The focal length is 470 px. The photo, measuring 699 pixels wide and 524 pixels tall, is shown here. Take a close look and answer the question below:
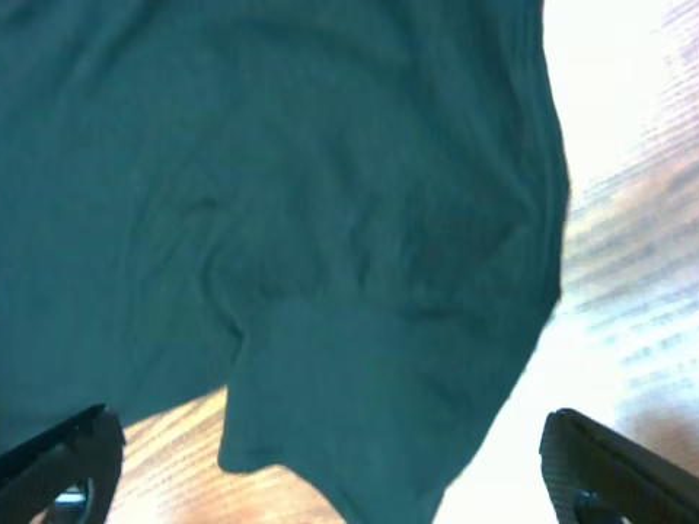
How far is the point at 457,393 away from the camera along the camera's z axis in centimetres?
25.1

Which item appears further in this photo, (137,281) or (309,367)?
(137,281)

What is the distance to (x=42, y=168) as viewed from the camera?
330 millimetres

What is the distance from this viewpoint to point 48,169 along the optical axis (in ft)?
1.077

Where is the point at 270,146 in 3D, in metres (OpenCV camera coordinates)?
(-0.044, -0.064, 0.258)

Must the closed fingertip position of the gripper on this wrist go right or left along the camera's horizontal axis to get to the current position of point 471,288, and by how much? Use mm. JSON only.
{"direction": "right", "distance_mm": 64}

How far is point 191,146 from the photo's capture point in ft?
0.909

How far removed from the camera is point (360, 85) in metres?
0.231

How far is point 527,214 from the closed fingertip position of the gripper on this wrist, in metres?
0.159

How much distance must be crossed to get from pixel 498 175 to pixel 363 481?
19.6cm

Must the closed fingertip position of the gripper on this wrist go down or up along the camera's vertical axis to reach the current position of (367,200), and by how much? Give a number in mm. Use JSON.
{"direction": "up", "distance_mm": 66}

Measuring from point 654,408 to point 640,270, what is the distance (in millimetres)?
66

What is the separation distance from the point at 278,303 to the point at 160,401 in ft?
0.458

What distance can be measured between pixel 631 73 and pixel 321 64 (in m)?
0.136

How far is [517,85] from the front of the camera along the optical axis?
0.206m

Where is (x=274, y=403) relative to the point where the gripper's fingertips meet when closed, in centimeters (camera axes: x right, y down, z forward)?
(-4.3, 5.5, 20.0)

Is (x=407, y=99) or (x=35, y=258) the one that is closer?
(x=407, y=99)

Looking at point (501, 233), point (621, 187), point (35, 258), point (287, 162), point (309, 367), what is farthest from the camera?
point (35, 258)

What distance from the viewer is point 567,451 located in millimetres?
87

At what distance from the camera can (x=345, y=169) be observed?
245 millimetres

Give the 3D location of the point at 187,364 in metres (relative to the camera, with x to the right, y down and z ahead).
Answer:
(-0.112, 0.071, 0.321)

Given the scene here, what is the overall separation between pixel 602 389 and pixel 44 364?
410mm

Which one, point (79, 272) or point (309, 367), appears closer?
point (309, 367)

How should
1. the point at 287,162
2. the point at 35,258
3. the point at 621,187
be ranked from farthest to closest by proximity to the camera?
the point at 35,258 → the point at 287,162 → the point at 621,187

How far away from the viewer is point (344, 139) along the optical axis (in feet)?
0.790

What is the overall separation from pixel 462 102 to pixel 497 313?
10.1cm

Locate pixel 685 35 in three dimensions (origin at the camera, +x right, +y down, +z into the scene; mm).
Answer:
(126, -85, 181)
